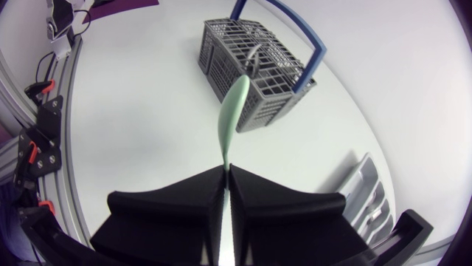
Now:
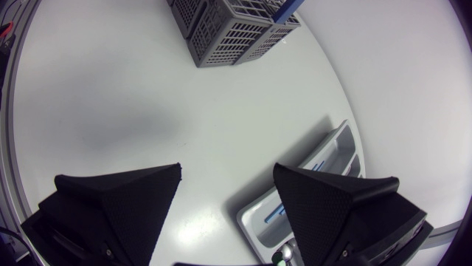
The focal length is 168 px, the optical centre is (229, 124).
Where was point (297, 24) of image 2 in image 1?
[314, 83]
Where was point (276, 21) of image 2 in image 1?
[295, 91]
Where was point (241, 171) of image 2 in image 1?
hidden
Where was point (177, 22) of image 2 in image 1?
[215, 92]
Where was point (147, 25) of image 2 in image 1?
[190, 96]
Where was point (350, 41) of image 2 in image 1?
[366, 71]
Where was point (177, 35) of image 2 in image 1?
[217, 104]
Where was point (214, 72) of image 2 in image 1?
[251, 134]
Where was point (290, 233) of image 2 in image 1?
hidden
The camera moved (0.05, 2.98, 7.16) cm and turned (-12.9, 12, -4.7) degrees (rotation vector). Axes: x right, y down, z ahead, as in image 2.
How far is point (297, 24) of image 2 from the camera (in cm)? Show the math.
Match in image 1: (314, 83)
Lens distortion: too large to triangulate
Estimated depth ≈ 21.5 cm
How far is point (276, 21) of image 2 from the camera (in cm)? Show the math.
Match in image 1: (295, 91)
Lens distortion: too large to triangulate
Estimated depth ≈ 17.7 cm
